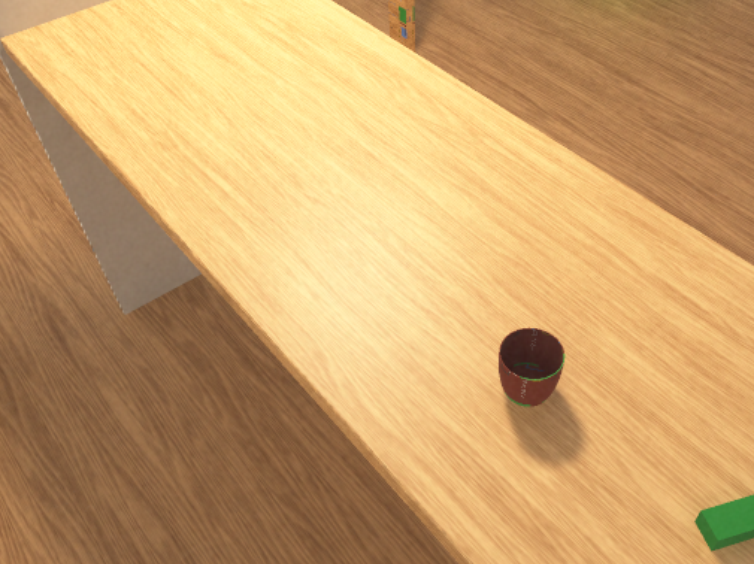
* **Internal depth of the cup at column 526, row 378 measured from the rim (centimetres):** 5.4 centimetres
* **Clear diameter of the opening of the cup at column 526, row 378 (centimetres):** 6.4 centimetres
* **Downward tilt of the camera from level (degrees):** 47°
